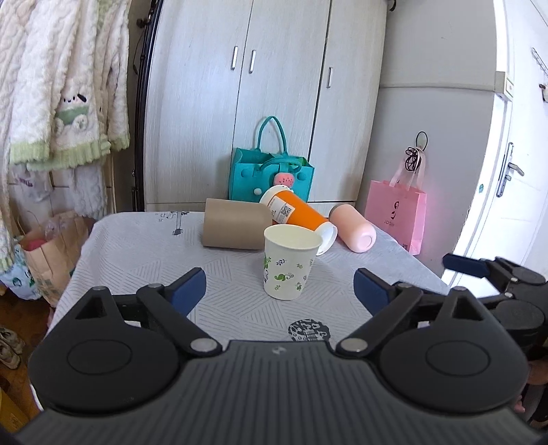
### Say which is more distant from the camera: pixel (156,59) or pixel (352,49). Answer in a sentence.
Pixel (352,49), it's more distant.

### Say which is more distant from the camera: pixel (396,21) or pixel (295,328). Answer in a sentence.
Pixel (396,21), it's more distant.

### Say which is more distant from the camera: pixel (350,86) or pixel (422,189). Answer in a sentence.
Pixel (350,86), it's more distant.

